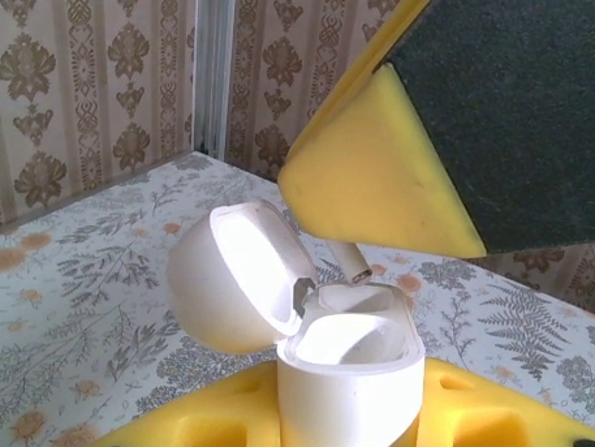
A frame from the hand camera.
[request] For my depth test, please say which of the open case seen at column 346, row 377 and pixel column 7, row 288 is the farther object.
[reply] It would be pixel column 7, row 288.
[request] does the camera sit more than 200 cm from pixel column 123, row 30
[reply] No
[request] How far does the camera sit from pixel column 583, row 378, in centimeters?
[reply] Roughly 48.9 cm from the viewpoint.
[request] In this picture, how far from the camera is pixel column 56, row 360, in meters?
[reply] The camera is 0.440 m from pixel column 56, row 360.
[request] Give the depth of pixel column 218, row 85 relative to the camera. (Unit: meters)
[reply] Somewhere near 0.805 m.
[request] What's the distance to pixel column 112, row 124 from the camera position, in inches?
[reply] Around 27.6 in.
